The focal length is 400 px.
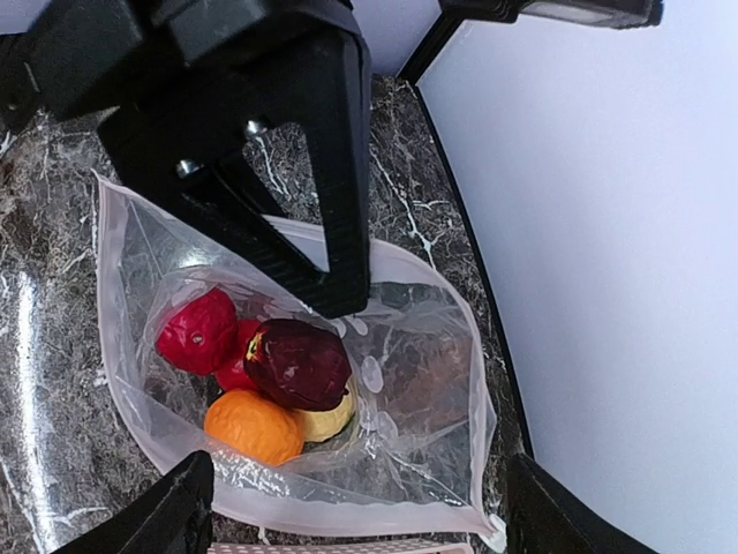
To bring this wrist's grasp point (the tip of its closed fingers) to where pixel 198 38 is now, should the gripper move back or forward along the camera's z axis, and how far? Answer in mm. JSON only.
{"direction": "back", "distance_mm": 47}

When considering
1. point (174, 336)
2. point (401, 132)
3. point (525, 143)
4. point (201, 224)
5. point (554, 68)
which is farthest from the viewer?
point (401, 132)

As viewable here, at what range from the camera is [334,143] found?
3.23 inches

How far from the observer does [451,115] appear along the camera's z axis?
2.160 feet

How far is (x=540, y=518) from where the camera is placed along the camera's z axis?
0.070m

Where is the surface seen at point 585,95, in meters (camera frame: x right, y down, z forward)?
(0.297, -0.239, 0.421)

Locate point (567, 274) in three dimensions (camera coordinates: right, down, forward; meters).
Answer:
(0.280, -0.005, 0.478)

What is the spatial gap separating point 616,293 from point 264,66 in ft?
1.588

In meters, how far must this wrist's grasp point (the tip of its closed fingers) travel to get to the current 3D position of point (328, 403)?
0.200

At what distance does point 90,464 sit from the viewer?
284 mm

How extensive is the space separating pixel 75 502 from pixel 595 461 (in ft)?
1.998

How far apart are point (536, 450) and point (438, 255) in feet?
1.087

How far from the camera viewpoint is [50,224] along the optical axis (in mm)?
342

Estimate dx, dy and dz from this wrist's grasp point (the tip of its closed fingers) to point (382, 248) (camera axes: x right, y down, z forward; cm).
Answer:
(0.6, -6.0, 1.9)

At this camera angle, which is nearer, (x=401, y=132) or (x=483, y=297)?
(x=483, y=297)

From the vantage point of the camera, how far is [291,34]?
0.062 metres

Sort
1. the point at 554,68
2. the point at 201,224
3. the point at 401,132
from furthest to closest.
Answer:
the point at 401,132 → the point at 554,68 → the point at 201,224

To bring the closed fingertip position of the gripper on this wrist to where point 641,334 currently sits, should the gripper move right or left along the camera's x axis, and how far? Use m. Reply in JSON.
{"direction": "right", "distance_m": 0.336}

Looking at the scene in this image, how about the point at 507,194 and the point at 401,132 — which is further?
the point at 401,132

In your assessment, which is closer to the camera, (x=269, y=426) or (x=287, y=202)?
(x=269, y=426)

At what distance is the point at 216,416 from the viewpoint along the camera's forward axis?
27.8 cm

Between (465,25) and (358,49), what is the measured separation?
672 millimetres

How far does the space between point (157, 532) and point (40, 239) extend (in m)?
0.418

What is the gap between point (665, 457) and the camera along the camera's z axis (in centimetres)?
33.8

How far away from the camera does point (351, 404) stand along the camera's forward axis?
13.79 inches

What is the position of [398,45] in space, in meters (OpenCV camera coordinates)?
(0.076, -0.437, 0.655)

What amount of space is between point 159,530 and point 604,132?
0.542 m
